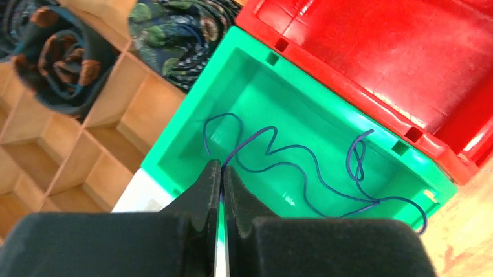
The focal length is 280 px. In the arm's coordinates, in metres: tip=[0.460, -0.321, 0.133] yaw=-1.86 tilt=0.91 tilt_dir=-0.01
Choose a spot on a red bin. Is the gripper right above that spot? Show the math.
Red bin: at (387, 36)
Where the gripper would land: (265, 154)
Error right in the picture ≈ 0.096 m
Error up in the picture ≈ 0.097 m
Picture right, in the arm's axes = (cos(yaw), sin(yaw)) = (cos(-1.86), sin(-1.86)) = (-0.285, -0.958)
Picture up, in the arm's axes = (-sin(yaw), cos(yaw)) = (0.958, -0.285)
Move = error right · picture right + error up · picture up = 0.096 · (-0.285, -0.958) + 0.097 · (0.958, -0.285) = (0.066, -0.120) m
Target = tip + move = (0.460, -0.321) + (0.066, -0.120) = (0.526, -0.441) m
Length of the move = √(0.066² + (-0.120)²) = 0.137 m
Lined up (within 0.02 m)? 0.137 ≥ 0.02, so no
